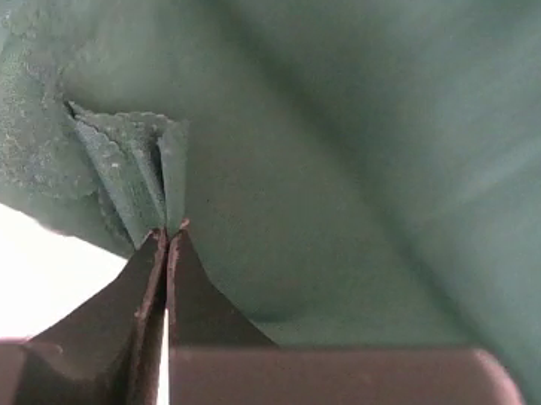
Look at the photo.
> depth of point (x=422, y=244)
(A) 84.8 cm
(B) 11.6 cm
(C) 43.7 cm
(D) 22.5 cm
(D)
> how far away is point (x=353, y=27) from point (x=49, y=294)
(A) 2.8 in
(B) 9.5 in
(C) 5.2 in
(B)
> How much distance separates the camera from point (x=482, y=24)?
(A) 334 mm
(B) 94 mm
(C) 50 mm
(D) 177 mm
(D)
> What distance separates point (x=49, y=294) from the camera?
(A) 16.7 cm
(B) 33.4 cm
(B)
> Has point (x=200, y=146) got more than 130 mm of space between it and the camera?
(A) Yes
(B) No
(A)
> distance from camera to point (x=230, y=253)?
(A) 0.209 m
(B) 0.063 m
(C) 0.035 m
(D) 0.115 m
(A)
